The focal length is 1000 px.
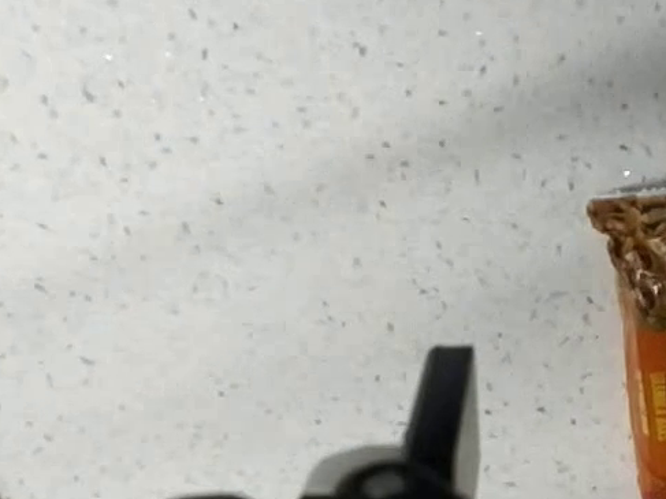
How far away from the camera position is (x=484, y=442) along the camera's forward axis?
0.334m

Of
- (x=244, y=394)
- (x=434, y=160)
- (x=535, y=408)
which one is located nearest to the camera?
(x=434, y=160)

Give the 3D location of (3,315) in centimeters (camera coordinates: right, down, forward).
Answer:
(-10.2, 2.1, 35.1)

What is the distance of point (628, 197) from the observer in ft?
0.902

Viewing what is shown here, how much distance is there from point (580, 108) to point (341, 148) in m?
0.071

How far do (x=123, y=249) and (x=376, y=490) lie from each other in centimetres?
23.0

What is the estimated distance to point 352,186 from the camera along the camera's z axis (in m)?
0.305

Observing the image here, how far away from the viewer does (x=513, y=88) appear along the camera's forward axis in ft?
0.923

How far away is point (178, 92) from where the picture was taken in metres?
0.304

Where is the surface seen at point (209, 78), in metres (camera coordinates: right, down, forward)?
(-0.033, -0.049, 0.301)

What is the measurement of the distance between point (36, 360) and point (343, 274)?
0.357 ft

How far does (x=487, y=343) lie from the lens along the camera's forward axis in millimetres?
318

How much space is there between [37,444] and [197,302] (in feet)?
0.277

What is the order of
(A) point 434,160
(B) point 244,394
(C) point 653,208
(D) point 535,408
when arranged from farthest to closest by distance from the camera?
1. (B) point 244,394
2. (D) point 535,408
3. (A) point 434,160
4. (C) point 653,208

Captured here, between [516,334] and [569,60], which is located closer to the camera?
[569,60]

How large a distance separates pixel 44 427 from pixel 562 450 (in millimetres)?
176

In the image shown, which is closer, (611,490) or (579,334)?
(579,334)

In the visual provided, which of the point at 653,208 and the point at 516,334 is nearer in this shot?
the point at 653,208

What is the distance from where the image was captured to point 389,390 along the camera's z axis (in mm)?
332

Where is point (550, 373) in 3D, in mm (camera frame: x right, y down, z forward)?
(70, 40, 317)

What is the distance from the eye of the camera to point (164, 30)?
29.7 centimetres

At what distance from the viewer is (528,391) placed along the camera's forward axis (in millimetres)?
322

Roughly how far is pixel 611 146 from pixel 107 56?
0.146m
